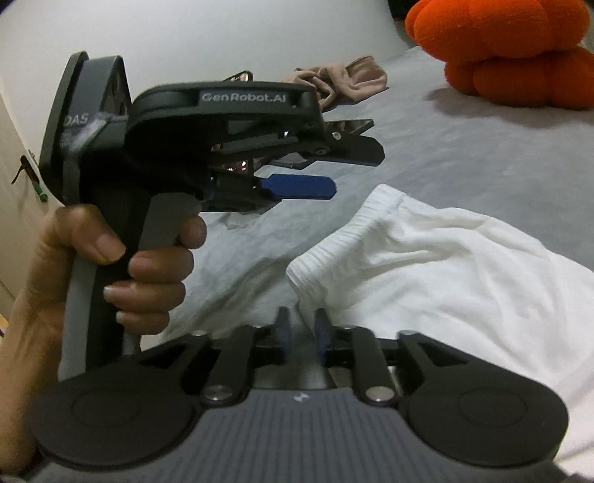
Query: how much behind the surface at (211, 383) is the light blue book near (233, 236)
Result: I can't answer that: there isn't a light blue book in the photo.
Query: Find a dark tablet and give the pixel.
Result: I can't spot any dark tablet.
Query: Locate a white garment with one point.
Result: (426, 260)
